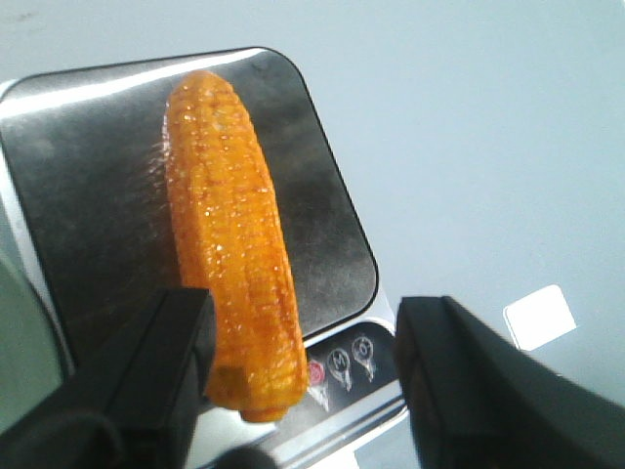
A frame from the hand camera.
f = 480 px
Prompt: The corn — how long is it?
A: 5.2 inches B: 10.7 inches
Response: A

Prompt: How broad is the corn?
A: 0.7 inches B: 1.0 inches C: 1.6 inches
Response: C

